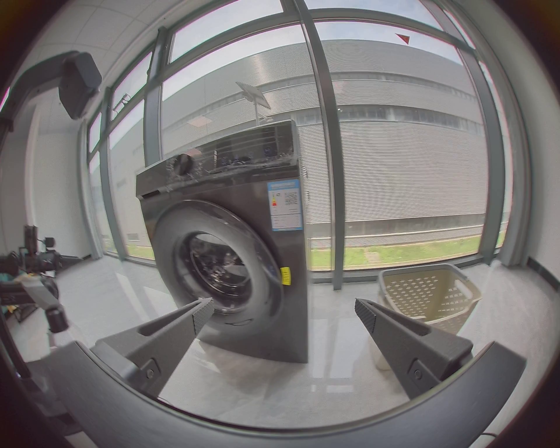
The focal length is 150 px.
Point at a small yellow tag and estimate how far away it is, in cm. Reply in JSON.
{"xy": [286, 276], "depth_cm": 36.7}
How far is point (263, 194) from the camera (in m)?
0.323
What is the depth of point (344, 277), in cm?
97.1
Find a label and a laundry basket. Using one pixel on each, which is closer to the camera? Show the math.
Label: at (284, 196), depth ≈ 31.5 cm
Laundry basket: at (403, 291), depth ≈ 49.6 cm
Compare the depths: 31.5 < 49.6
Answer: label
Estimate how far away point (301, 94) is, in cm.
78.1
